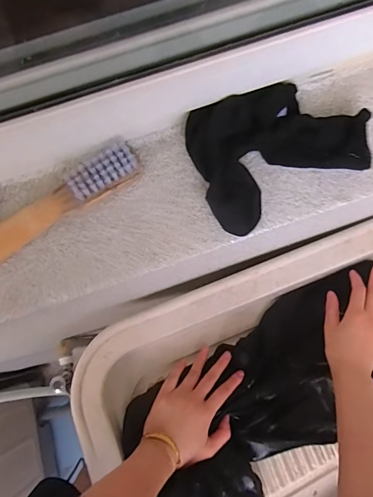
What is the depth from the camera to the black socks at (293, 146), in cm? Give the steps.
Opposite edges: (204, 180), (371, 114)
True size across the view ≈ 18.6 cm
Size in the image = √((371 − 204)² + (180 − 114)²) = 180 px
Focal length ≈ 370 px
Depth = focal length × true size / size in the image = 370 × 18.6 / 180 = 38.2 cm
